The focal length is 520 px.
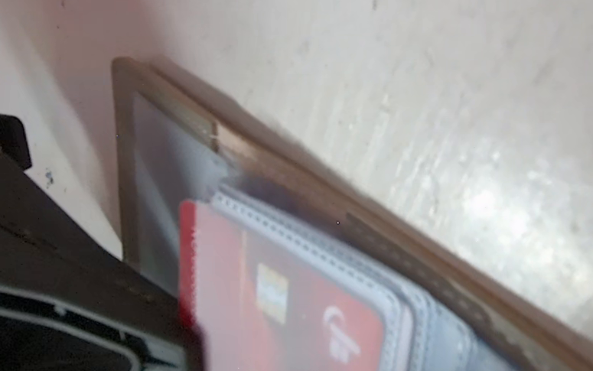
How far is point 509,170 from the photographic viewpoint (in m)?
0.069

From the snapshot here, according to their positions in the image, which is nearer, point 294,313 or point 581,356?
point 581,356

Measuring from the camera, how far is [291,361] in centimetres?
10.8

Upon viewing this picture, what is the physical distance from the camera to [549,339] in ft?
0.227

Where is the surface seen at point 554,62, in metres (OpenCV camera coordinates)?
(0.032, -0.014, 0.060)

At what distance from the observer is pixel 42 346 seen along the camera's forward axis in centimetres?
15.3

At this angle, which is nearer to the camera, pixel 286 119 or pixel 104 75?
pixel 286 119

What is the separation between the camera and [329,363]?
3.90 inches

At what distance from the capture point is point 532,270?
7.0 cm

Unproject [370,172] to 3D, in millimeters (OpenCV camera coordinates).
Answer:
(14, -2, 92)

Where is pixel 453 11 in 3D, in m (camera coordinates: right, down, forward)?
(0.022, -0.023, 0.069)

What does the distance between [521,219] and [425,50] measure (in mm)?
27

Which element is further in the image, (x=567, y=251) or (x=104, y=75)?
(x=104, y=75)

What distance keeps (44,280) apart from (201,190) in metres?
0.039

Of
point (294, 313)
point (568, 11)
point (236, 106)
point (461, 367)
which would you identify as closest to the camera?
point (568, 11)

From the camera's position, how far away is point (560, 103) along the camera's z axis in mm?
60

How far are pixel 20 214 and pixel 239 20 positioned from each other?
74 millimetres

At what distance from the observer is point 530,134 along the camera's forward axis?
0.065 metres

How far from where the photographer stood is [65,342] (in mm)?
150

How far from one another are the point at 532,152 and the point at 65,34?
0.635 feet

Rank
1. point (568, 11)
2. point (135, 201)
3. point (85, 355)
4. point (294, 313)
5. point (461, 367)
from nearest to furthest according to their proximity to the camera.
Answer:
point (568, 11)
point (461, 367)
point (294, 313)
point (85, 355)
point (135, 201)

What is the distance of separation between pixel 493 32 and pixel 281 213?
0.177ft

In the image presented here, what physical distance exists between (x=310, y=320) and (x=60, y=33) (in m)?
0.170
